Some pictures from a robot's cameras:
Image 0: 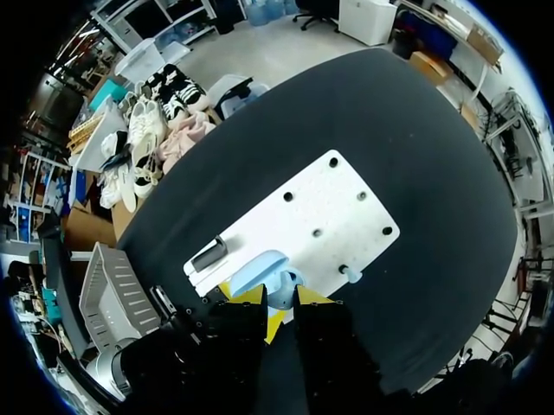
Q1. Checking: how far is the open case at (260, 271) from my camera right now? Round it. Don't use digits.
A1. eleven centimetres

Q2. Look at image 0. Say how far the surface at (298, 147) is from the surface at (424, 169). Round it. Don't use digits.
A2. twenty-two centimetres

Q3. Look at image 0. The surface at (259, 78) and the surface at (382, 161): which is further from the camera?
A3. the surface at (259, 78)

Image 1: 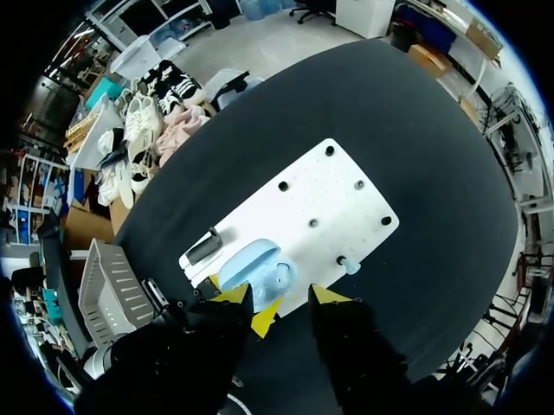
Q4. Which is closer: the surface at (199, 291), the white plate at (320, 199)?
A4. the surface at (199, 291)

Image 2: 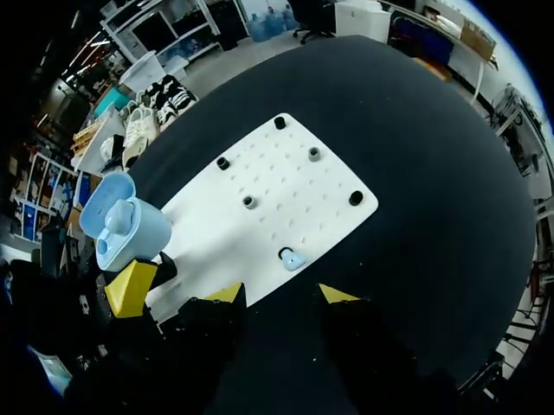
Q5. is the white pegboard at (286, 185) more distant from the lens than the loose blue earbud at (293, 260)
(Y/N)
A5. Y

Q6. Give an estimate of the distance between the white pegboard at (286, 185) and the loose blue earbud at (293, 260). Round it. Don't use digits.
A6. eight centimetres

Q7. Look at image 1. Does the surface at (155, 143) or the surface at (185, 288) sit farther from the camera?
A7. the surface at (155, 143)

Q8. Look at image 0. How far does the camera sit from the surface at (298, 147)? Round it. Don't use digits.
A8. twenty-six centimetres

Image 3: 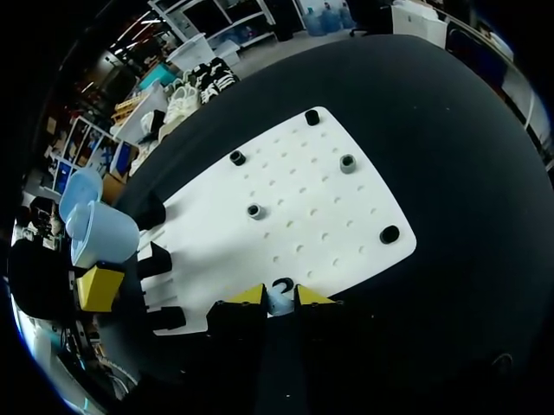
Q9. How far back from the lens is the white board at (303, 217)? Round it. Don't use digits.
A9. thirteen centimetres

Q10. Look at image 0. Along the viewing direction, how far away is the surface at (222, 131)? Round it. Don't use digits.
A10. twenty-nine centimetres

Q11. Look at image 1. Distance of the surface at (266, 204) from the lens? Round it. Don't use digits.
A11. twenty-four centimetres

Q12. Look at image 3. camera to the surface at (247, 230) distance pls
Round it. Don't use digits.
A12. fifteen centimetres

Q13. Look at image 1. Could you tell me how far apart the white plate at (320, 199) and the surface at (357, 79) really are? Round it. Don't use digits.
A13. twenty-five centimetres

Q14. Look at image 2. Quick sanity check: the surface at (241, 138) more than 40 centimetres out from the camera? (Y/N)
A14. N

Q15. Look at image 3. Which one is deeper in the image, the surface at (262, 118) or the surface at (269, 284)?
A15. the surface at (262, 118)

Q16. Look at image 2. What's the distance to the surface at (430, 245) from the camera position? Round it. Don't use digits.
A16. fourteen centimetres

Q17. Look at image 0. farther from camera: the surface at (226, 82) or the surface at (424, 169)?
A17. the surface at (226, 82)

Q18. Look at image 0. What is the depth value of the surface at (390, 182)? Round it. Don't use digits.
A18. twenty-four centimetres

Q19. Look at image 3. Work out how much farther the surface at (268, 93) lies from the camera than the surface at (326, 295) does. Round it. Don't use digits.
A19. nine centimetres

